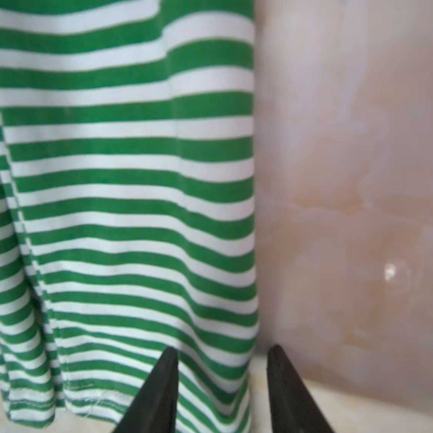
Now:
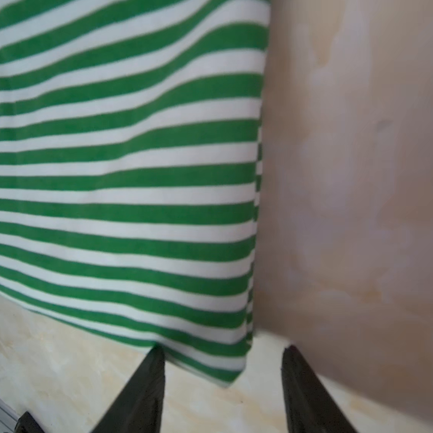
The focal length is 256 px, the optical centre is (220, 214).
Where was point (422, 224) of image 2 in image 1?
[399, 106]
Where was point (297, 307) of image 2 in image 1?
[276, 239]
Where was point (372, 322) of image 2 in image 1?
[357, 236]
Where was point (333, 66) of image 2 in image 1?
out of view
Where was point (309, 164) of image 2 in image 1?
[272, 59]
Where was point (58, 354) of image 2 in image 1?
hidden
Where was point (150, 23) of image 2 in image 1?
out of view
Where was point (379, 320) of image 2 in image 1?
[364, 232]
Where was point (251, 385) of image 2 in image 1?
hidden
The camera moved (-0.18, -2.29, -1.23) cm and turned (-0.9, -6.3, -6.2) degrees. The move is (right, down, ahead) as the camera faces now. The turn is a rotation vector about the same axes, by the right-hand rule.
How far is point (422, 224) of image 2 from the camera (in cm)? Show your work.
Match in image 1: (399, 106)
Lens distortion: small, but non-square pixels can throw off triangulation
Depth by eye ~ 6.9 cm
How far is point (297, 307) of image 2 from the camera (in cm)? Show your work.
Match in image 1: (276, 239)
Lens distortion: small, but non-square pixels can throw off triangulation
Depth by eye ~ 9.2 cm
